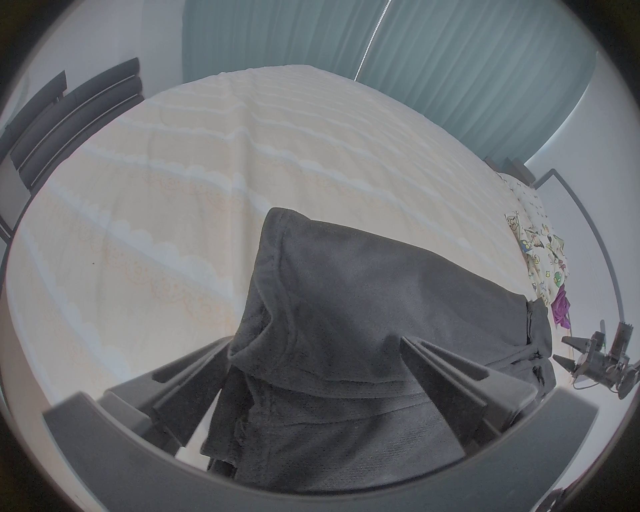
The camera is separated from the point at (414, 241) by 0.163 metres.
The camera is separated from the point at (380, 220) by 0.161 metres.
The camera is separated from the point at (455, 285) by 0.140 metres.
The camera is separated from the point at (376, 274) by 0.120 metres.
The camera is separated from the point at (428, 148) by 0.353 metres.
